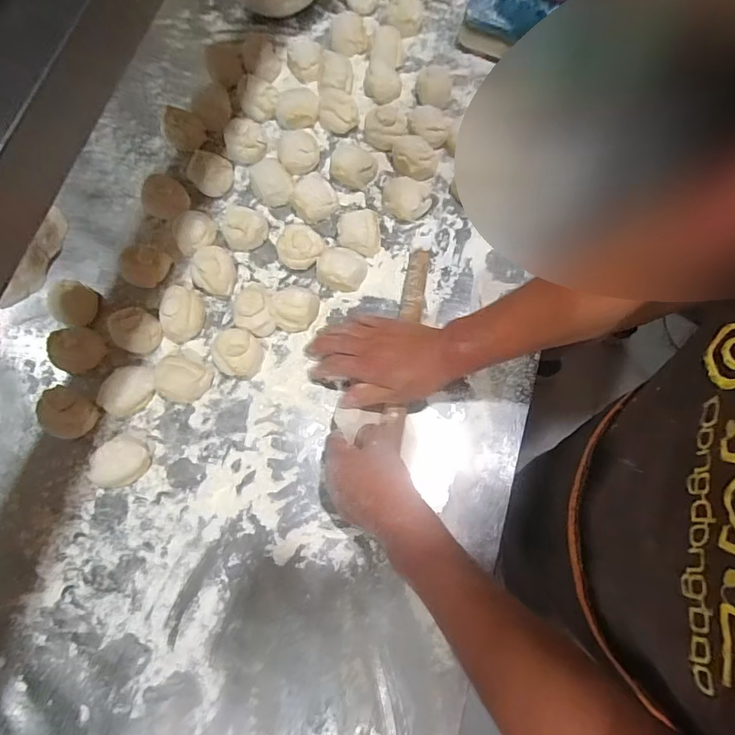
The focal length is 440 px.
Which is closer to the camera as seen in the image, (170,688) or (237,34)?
(170,688)

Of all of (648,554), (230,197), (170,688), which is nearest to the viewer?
(648,554)

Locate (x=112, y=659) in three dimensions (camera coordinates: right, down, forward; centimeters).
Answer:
(-24.3, 28.0, 40.8)

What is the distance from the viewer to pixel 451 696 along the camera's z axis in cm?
40.1

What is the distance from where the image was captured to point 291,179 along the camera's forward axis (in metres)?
0.572

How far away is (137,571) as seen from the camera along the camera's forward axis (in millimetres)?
436

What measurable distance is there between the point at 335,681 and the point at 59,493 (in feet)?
1.106

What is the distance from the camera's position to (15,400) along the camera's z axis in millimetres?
480

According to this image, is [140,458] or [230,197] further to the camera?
[230,197]

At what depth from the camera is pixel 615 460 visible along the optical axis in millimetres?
329

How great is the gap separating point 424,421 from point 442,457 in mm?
45

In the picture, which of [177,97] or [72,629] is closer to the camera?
[72,629]

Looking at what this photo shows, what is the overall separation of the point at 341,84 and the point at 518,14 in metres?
0.253

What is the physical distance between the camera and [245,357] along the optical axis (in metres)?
0.482

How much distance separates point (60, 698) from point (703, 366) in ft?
1.926

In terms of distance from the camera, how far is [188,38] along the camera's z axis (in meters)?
0.643

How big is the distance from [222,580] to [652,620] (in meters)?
0.372

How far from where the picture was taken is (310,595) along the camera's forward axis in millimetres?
429

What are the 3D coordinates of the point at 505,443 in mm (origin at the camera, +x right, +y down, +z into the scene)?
(152, 86, 484)

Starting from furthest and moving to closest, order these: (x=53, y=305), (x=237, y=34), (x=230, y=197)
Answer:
1. (x=237, y=34)
2. (x=230, y=197)
3. (x=53, y=305)

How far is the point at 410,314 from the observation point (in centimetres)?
51.1

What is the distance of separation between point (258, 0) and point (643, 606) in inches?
31.01

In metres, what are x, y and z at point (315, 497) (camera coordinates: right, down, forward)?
(-0.055, 0.141, 0.465)
